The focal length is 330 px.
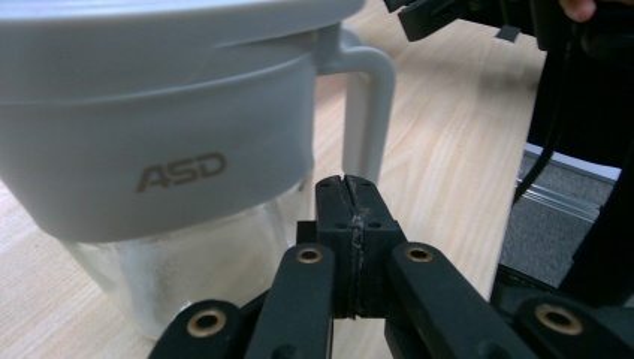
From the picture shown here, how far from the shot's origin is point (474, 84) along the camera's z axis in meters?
0.29

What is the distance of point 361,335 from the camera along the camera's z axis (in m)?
0.13

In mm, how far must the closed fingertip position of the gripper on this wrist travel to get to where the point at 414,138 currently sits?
128

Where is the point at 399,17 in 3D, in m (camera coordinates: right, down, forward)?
(0.056, -0.111, 0.220)

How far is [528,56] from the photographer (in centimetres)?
34.6

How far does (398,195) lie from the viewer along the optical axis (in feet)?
0.60

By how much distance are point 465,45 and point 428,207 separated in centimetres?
25.7

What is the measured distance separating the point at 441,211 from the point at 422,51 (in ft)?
0.71

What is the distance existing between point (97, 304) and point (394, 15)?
0.41m

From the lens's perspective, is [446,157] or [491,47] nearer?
[446,157]

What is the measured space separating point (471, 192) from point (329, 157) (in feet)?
0.28

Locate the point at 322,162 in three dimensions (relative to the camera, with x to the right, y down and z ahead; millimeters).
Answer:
(3, -11, 197)

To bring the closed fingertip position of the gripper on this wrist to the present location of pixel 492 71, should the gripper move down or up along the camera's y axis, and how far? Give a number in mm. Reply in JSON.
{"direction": "up", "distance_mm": 112}

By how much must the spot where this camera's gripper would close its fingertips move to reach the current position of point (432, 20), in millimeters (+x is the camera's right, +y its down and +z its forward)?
(67, -114, 101)

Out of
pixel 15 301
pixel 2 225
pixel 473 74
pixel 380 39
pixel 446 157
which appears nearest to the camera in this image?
pixel 15 301

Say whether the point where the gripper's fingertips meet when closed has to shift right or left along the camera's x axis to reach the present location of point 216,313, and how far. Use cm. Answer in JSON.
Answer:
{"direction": "left", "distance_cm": 2.7}

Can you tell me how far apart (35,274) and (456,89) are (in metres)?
0.30

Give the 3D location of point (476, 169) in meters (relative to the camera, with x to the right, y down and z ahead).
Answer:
(0.100, -0.006, 0.204)

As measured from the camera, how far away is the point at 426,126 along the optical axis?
0.766 feet

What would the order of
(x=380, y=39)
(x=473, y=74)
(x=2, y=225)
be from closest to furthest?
1. (x=2, y=225)
2. (x=473, y=74)
3. (x=380, y=39)

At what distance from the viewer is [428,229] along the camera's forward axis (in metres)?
0.17

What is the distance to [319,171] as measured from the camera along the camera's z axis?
191 mm

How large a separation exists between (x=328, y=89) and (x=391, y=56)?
95 millimetres

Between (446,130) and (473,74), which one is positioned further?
(473,74)

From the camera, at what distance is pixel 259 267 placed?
13.6 centimetres

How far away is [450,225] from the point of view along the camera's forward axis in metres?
0.17

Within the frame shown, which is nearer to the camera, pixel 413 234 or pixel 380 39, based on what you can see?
pixel 413 234
